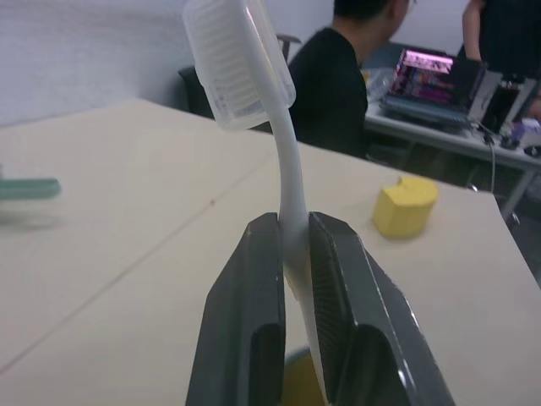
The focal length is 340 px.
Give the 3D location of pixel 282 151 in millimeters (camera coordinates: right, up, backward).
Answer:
(4, 16, -100)

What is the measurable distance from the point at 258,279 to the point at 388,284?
2.6 centimetres

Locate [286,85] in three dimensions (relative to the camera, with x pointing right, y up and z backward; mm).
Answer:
(5, 37, -104)

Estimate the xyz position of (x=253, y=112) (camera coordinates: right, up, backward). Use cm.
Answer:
(-0.6, 3.0, -10.7)

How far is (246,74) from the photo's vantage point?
10.5 centimetres

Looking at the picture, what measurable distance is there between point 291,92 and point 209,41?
0.033m

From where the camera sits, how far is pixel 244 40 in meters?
0.103

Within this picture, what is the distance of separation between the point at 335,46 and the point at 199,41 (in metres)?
0.824

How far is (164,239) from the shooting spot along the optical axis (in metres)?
0.377

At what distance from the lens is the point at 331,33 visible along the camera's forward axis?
2.765 ft

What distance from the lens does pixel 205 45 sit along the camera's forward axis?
11.1 centimetres

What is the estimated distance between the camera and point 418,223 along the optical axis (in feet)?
1.444

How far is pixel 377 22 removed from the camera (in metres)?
0.848

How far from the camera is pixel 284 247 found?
9.3cm

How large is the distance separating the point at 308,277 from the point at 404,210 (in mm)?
363

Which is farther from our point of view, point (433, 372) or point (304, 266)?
point (304, 266)

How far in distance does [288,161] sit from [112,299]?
0.857ft

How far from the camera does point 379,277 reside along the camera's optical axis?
6.7 cm
